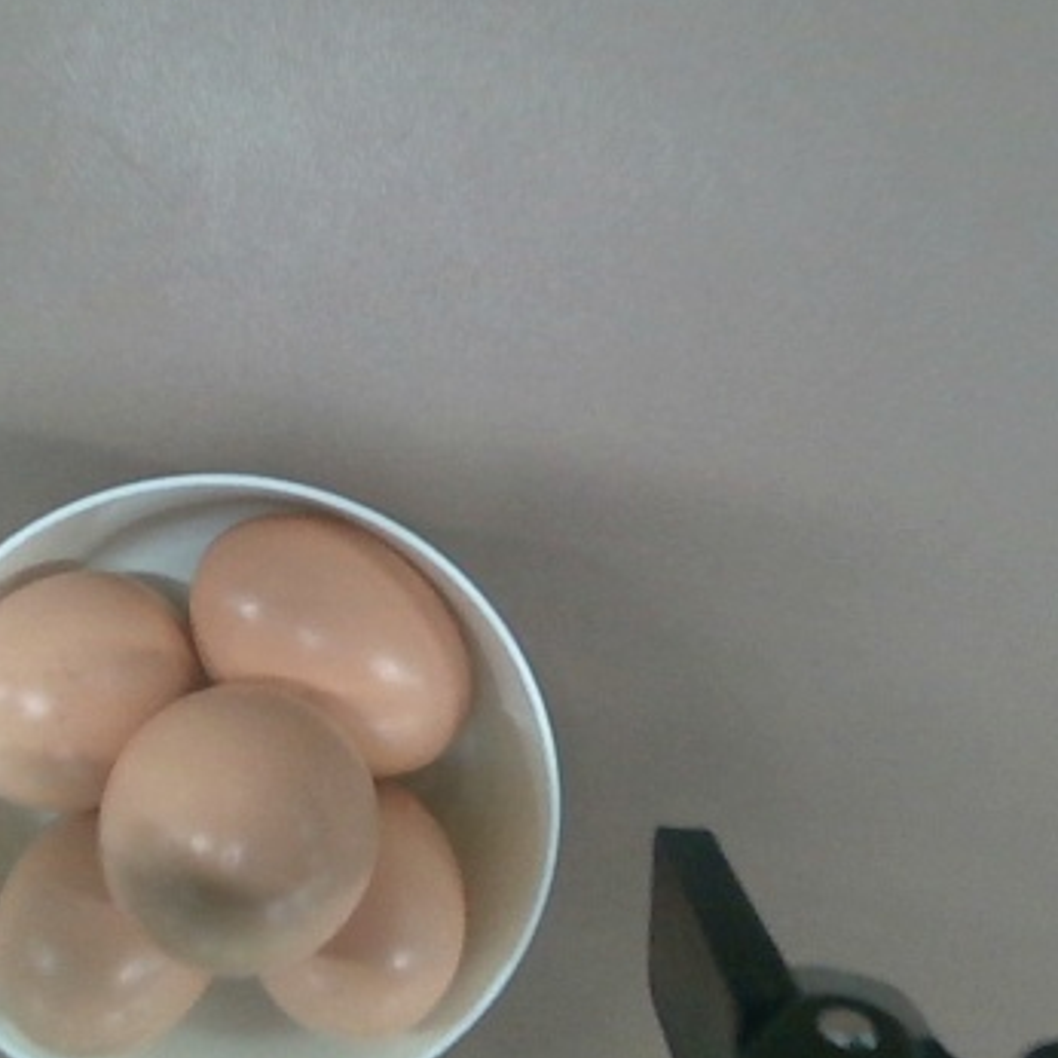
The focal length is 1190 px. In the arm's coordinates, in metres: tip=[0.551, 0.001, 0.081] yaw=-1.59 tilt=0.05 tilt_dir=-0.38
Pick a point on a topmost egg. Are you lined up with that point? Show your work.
Topmost egg: pixel (236, 824)
Going straight down, the gripper lands at: (318, 821)
Offset right in the picture ≈ -0.012 m
Offset up in the picture ≈ 0.001 m
Picture right, in the arm's axes = (cos(yaw), sin(yaw)) = (cos(-1.59), sin(-1.59)) = (-0.019, -1.000)
Picture up, in the arm's axes = (-sin(yaw), cos(yaw)) = (1.000, -0.019)
Move = offset right · picture right + offset up · picture up = -0.012 · (-0.019, -1.000) + 0.001 · (1.000, -0.019) = (0.001, 0.012) m
Target = tip + move = (0.551, 0.001) + (0.001, 0.012) = (0.552, 0.013) m
Distance to move = √(0.001² + 0.012²) = 0.012 m
Lined up (within 0.02 m)? 0.012 < 0.02, so yes
